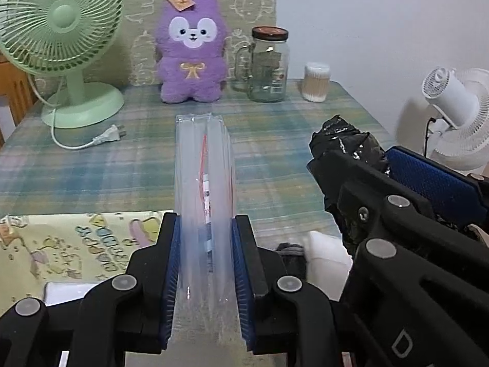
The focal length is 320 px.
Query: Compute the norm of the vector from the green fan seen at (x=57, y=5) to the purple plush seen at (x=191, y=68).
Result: About 27.2 centimeters.
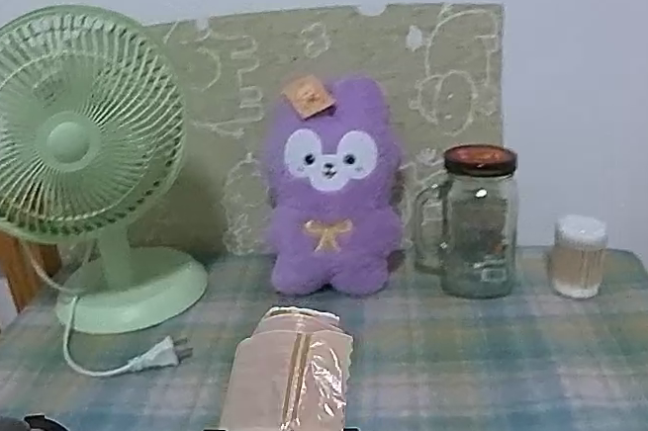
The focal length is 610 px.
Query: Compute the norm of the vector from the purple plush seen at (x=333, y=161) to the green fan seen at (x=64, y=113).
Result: About 26.0 centimeters.
